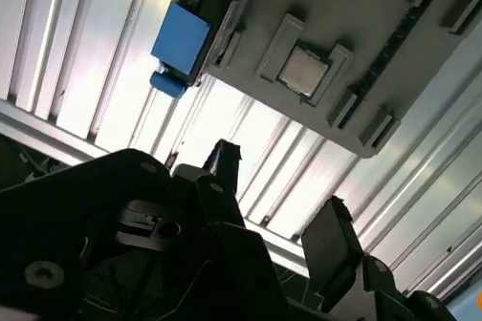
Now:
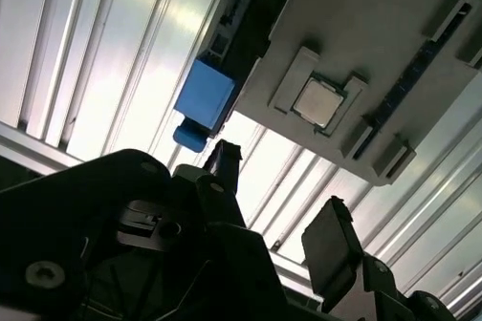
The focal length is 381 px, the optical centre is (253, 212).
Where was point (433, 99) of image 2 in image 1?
[418, 68]
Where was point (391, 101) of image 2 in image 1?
[375, 69]
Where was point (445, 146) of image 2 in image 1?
[430, 117]
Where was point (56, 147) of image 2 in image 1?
[46, 120]
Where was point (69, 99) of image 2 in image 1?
[58, 71]
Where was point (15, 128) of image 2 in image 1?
[5, 100]
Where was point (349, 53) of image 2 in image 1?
[333, 21]
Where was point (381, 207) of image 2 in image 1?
[368, 180]
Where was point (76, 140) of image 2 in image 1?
[65, 113]
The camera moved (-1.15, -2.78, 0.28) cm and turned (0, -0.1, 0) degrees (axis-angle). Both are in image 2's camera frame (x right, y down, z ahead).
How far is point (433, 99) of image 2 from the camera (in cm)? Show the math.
Match in image 1: (418, 68)
Lens distortion: small
With the camera's turn undone = (418, 68) rotated by (0, 0.1, 0) degrees = (419, 68)
Parallax in y = 68 - 99 = -31 px
Pixels from centre = 68 - 212 = -144 px
Depth = (focal length × move down - pixels from centre × move ahead) / parallax = (381 × (-2.78) - (-144) × 0.28) / (-31) = (-1059.18 - (-40.32)) / (-31) = -1018.86 / (-31) = 32.9 cm
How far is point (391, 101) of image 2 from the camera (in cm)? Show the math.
Match in image 1: (375, 69)
Lens distortion: small
With the camera's turn undone = (375, 69) rotated by (0, 0.1, 0) degrees = (376, 69)
Parallax in y = 69 - 101 = -32 px
Pixels from centre = 69 - 212 = -143 px
Depth = (focal length × move down - pixels from centre × move ahead) / parallax = (381 × (-2.78) - (-143) × 0.28) / (-32) = (-1059.18 - (-40.04)) / (-32) = -1019.14 / (-32) = 31.8 cm
